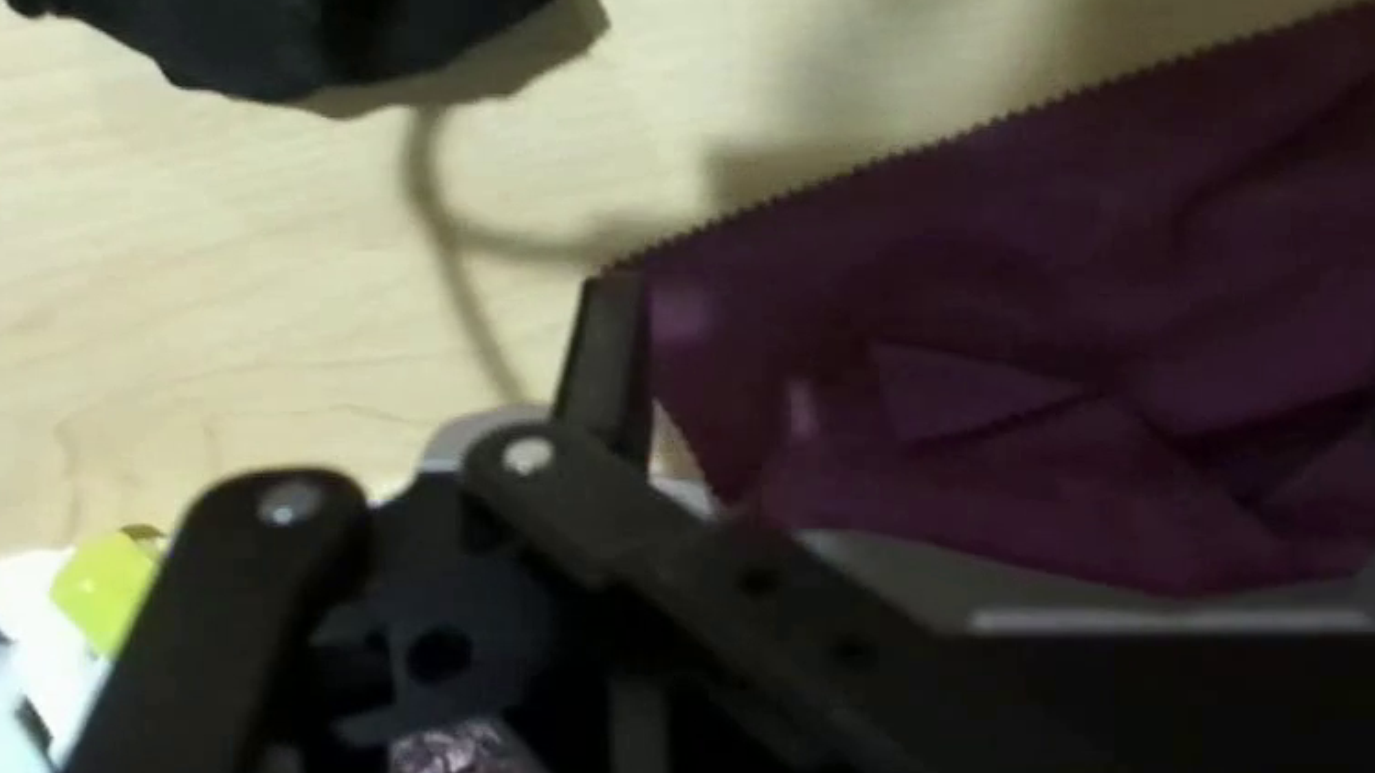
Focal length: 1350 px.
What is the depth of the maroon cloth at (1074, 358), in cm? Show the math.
True size ≈ 10.1 cm
Edges: (1000, 121), (1147, 589)
Apparent size = √((1147 - 1000)² + (589 - 121)²) = 491 px
Distance from the camera = focal length × true size / apparent size = 1350 × 10.1 / 491 = 27.8 cm
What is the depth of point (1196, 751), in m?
0.09
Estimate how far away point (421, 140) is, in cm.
29.1
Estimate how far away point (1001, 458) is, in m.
0.28
